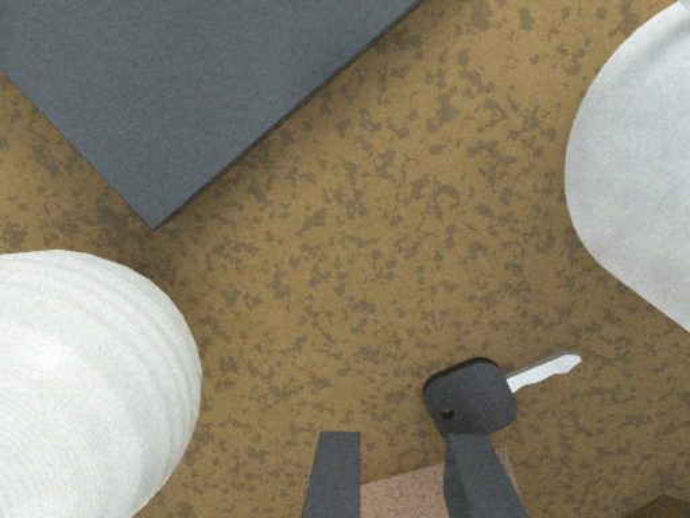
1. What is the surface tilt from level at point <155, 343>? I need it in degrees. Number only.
79
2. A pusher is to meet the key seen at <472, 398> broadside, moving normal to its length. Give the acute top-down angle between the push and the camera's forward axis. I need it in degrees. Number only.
27
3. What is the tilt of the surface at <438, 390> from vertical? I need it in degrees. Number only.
90
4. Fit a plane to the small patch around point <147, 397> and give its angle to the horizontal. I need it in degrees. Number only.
64
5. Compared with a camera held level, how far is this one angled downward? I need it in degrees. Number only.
72
